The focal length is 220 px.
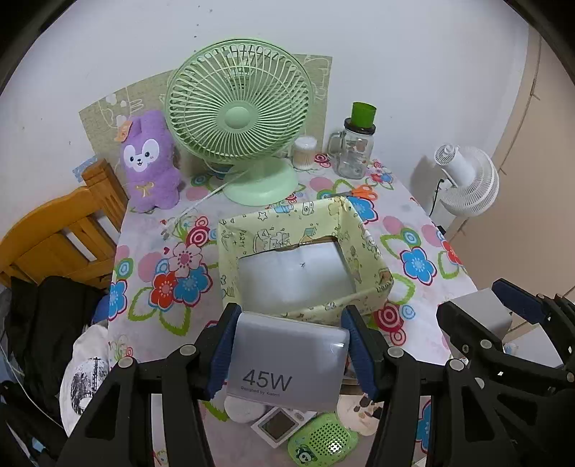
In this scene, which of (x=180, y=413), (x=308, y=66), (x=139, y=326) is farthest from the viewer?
(x=308, y=66)

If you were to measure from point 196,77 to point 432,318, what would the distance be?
0.510 meters

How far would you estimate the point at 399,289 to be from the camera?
0.344 m

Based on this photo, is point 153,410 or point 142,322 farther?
point 142,322

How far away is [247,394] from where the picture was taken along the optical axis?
8.2cm

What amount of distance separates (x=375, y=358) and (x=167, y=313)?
1.116 feet

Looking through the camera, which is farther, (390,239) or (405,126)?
(405,126)

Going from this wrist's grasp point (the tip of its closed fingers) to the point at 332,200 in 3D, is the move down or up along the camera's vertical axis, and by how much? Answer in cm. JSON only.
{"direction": "up", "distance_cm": 11.0}

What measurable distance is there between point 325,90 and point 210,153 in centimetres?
34.4

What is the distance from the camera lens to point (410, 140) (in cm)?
63.2

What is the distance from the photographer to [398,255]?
385 mm

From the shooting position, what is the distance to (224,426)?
8.64 inches

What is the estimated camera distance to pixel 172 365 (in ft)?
0.201

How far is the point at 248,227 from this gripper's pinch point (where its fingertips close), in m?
0.201

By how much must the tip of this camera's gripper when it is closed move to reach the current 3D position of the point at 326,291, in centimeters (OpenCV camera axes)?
(5.7, 2.8, 20.5)

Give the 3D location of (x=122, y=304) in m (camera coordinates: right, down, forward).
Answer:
(-0.308, 0.098, 0.311)

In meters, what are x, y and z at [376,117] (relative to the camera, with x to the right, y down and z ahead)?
(0.258, -0.398, 0.533)

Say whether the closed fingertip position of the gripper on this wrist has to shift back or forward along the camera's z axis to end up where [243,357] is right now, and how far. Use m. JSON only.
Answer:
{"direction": "back", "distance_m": 0.044}

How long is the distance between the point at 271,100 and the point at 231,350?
286 mm

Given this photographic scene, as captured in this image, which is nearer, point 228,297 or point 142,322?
point 228,297

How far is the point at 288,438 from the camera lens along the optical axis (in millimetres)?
210

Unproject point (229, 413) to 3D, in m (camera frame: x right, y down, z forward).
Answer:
(-0.078, 0.208, 0.219)

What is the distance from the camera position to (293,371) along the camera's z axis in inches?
3.33

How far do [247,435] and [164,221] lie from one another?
435mm

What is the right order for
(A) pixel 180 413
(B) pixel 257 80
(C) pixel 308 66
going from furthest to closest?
(C) pixel 308 66, (B) pixel 257 80, (A) pixel 180 413

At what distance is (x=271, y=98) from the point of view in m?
0.238

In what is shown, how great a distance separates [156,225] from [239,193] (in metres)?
0.198
